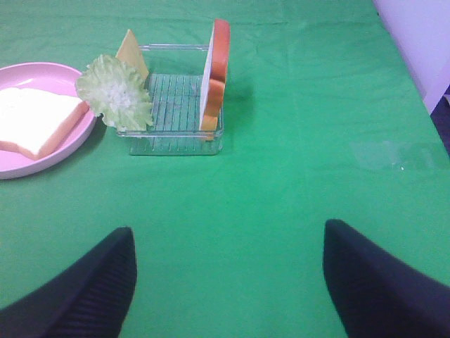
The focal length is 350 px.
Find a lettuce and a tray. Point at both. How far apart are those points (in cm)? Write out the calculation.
Lettuce: pixel (111, 84), depth ≈ 44.6 cm
Tray: pixel (176, 134), depth ≈ 43.7 cm
Gap across the image ≈ 10.4 cm
Depth gap = 44.6 - 43.7 = 0.9 cm
Total distance = √(gap across the image² + depth gap²) = √(10.4² + 0.9²) = 10.4 cm
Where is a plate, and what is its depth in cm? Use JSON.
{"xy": [55, 77], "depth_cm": 53.5}
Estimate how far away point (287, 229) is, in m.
0.391
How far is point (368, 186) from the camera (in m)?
0.434
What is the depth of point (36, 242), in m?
0.376
